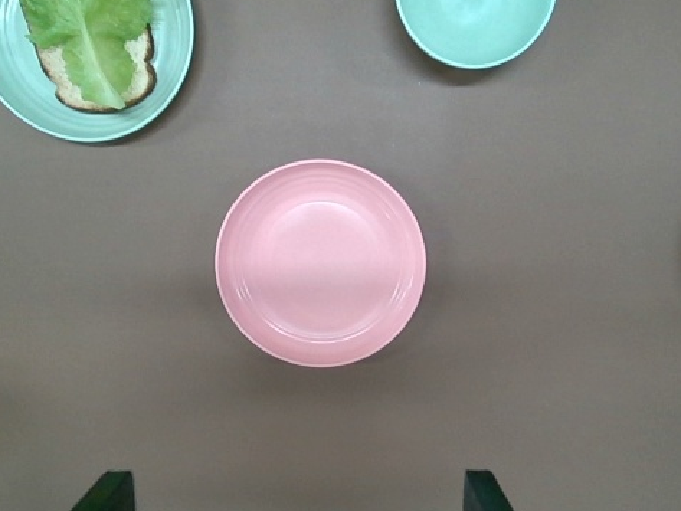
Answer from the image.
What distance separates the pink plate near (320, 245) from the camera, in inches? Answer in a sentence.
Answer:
The distance between the lens and the pink plate near (320, 245) is 21.3in.
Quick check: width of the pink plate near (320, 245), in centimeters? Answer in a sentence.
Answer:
The span of the pink plate near (320, 245) from edge to edge is 19.7cm.
